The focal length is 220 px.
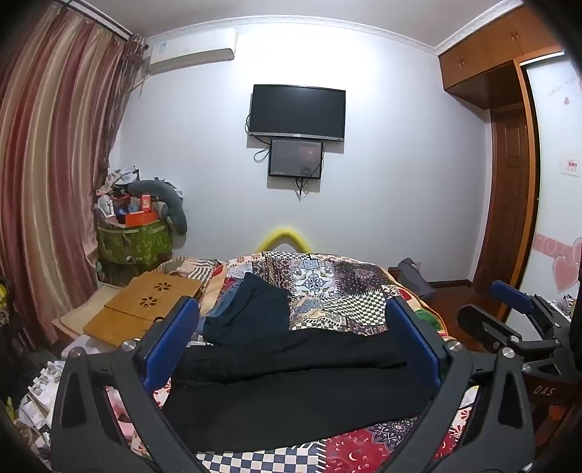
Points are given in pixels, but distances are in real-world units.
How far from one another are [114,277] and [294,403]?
1974mm

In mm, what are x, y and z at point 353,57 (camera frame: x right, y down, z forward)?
(538, -1541, 1442)

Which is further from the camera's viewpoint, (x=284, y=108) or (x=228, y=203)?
(x=228, y=203)

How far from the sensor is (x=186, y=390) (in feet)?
1.131

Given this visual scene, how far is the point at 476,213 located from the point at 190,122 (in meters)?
2.934

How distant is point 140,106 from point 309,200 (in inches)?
72.84

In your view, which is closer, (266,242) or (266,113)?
(266,113)

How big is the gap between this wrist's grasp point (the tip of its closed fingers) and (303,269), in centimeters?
90.2

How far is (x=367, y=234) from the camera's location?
6.035 ft

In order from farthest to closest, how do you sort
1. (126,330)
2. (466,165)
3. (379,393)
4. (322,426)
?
(466,165), (126,330), (379,393), (322,426)

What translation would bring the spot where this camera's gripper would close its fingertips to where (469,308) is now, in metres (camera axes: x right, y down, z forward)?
(0.113, 0.012, -0.027)

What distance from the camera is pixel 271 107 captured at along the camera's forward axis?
1508 mm

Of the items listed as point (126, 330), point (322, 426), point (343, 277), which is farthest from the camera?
point (343, 277)

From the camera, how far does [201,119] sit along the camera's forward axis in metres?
1.577

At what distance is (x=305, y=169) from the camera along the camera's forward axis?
162.6cm

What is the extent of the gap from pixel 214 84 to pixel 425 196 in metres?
2.094

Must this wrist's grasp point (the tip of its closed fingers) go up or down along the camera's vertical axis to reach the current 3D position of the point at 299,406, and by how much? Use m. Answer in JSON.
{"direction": "down", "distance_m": 0.250}

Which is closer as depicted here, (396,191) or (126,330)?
(126,330)

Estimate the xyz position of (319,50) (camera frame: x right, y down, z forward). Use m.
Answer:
(0.233, -1.574, 1.427)

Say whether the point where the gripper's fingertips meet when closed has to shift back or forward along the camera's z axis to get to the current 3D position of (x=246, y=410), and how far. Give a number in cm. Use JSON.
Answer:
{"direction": "forward", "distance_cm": 15.2}

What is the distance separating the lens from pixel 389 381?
358 mm

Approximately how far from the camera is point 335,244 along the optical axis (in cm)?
185.7

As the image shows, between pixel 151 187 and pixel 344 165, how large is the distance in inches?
60.85

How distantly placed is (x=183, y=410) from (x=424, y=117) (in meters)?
2.369

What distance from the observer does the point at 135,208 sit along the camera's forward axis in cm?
139.8

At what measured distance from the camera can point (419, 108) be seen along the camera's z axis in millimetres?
1551

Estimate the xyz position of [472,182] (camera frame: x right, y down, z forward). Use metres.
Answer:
(1.874, -0.541, 1.713)
